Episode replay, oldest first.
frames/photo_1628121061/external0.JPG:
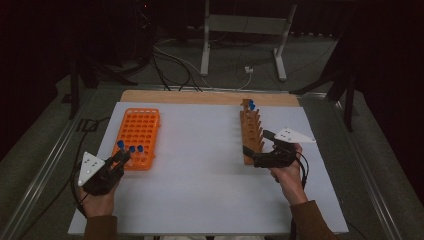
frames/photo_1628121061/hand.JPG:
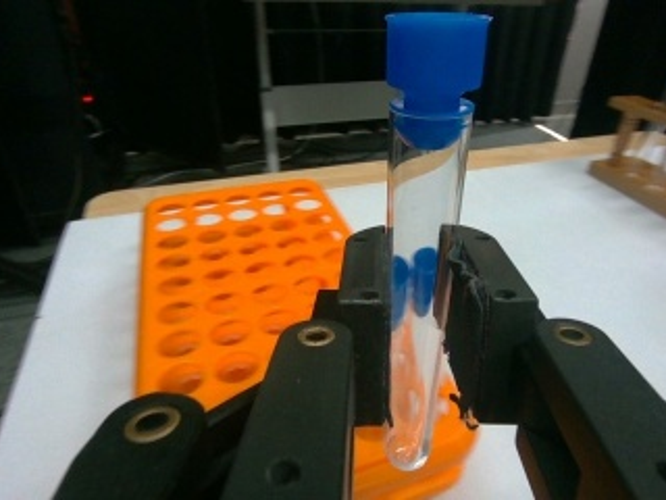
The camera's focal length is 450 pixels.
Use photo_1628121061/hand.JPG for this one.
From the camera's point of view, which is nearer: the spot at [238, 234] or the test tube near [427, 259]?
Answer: the test tube near [427, 259]
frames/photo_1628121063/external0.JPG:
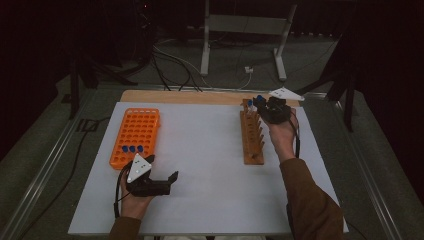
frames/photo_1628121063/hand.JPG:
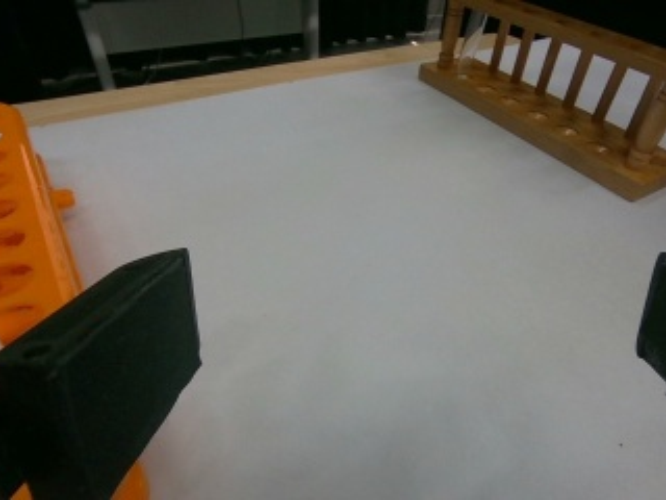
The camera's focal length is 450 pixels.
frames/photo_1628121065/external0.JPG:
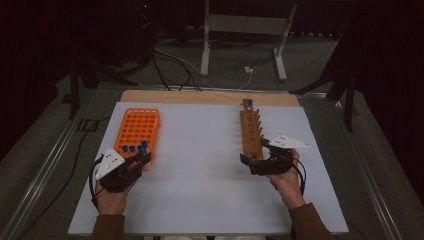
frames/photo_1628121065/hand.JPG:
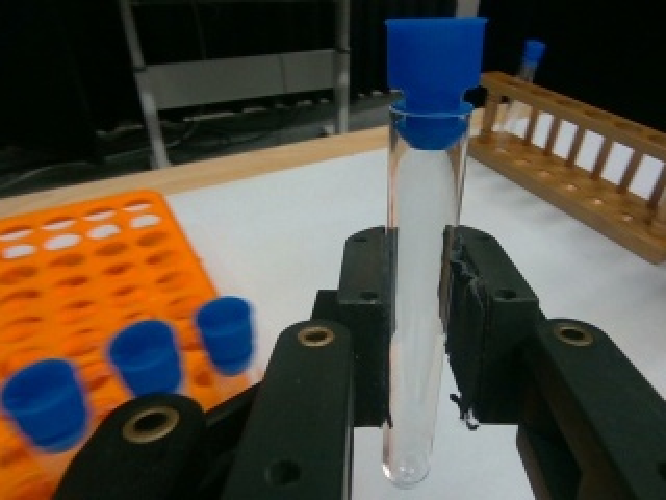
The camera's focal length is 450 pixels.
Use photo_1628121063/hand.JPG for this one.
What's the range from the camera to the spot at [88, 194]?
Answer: 28.2 cm
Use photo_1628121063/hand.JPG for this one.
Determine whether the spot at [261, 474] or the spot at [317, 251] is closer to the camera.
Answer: the spot at [261, 474]
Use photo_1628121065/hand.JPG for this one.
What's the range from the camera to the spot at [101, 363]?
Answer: 20.4 cm
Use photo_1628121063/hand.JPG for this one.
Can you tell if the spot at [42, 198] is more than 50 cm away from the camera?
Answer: no
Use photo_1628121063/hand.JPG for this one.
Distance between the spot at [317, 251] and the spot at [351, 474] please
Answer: 12.0 cm
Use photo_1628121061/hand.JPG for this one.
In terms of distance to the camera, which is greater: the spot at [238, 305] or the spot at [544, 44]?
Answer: the spot at [544, 44]
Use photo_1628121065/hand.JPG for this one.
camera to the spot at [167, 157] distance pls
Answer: 187.2 cm
